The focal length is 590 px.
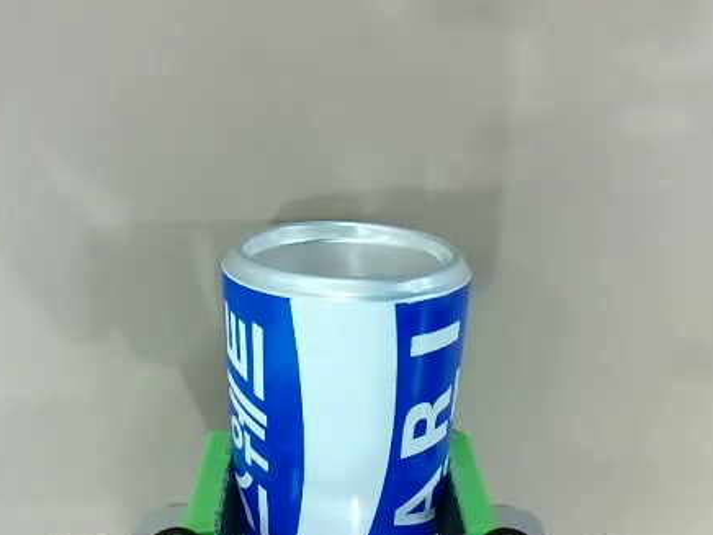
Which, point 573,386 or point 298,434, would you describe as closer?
point 298,434

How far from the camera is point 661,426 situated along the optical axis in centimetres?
18.5

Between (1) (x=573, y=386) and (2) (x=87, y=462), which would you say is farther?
(1) (x=573, y=386)

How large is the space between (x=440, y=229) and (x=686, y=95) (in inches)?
3.40

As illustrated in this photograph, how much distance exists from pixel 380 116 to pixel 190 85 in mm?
46

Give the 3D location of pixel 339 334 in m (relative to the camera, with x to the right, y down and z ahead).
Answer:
(-0.003, 0.011, 0.099)

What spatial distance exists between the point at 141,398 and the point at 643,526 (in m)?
0.193

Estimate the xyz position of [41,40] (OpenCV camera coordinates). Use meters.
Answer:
(-0.074, -0.056, 0.120)

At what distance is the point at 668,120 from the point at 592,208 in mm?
36

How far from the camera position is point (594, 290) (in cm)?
16.4

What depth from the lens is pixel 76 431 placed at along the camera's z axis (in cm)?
14.9

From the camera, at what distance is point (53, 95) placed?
4.90 inches

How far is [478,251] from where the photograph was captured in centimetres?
15.4

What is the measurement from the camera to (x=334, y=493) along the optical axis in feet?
0.349

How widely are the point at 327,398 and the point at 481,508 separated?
0.039 metres

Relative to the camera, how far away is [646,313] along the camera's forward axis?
17.0 cm

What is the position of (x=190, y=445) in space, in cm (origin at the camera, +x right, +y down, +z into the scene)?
(-4.7, 5.0, 15.6)

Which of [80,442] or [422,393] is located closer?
[422,393]

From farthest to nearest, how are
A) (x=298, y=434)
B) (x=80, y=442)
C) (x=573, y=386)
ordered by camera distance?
(x=573, y=386)
(x=80, y=442)
(x=298, y=434)

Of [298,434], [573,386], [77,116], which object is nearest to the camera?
[298,434]

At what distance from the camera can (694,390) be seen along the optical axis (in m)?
0.184

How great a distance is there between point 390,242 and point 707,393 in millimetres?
141

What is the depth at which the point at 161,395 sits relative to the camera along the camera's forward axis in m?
0.151
